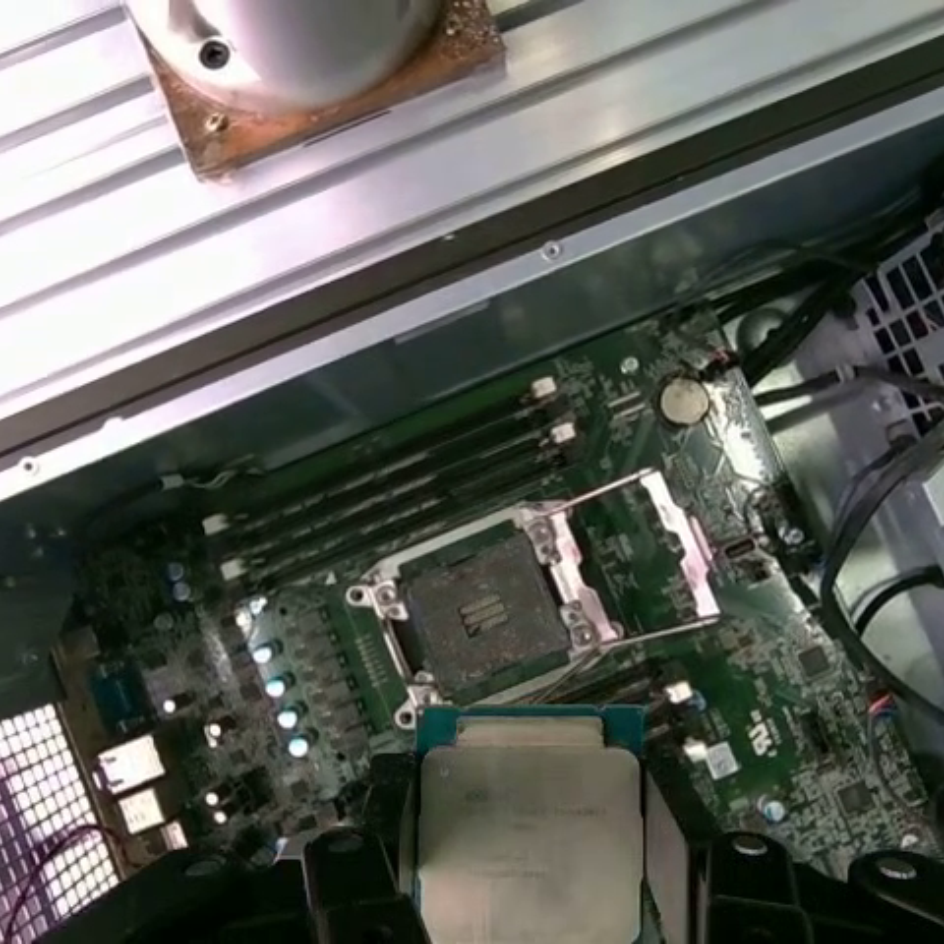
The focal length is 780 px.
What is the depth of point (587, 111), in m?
0.365
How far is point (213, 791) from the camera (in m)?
0.323
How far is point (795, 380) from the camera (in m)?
0.353
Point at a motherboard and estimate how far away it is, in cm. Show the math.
Pixel: (577, 530)
Endpoints: (157, 799), (788, 584)
Span in the image = √((788 - 157)² + (799 - 584)²) = 667 px
Real span ≈ 27.3 cm
Distance from the camera = focal length · real span / span in the image = 780 · 27.3 / 667 = 31.9 cm
